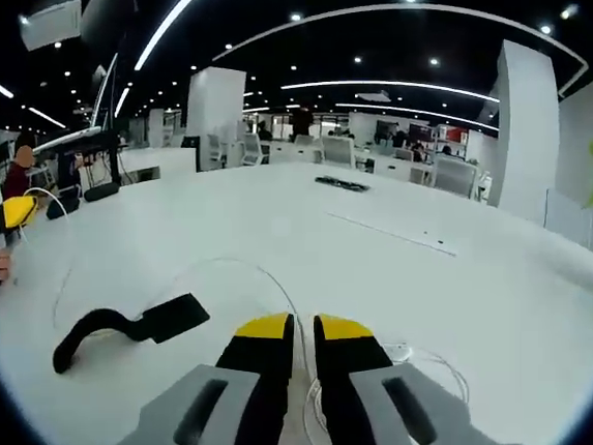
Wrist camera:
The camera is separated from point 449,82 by 115 in.
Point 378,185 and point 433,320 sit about 22 in from each other.
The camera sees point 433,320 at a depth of 5 in.
